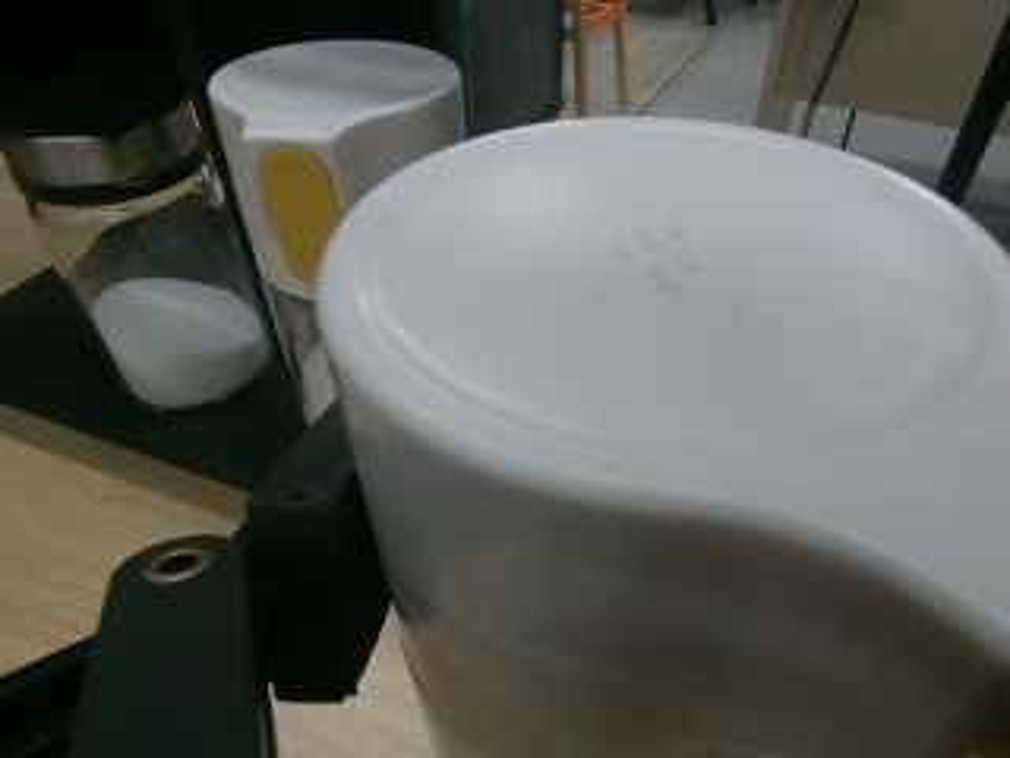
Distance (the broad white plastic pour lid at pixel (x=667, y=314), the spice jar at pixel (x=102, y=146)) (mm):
211
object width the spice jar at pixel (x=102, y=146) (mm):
57
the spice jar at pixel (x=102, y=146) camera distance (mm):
196
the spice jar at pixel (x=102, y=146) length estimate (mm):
112
